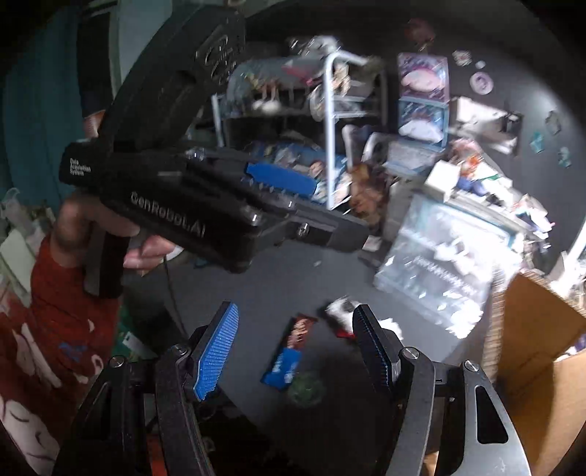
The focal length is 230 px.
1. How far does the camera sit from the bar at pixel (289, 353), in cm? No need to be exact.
Roughly 27 cm.
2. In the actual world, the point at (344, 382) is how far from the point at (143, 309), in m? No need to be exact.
Roughly 0.93 m.
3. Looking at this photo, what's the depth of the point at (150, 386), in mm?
Roughly 61 mm.
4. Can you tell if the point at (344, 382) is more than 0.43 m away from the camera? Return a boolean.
False
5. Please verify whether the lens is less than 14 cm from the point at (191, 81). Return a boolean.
True
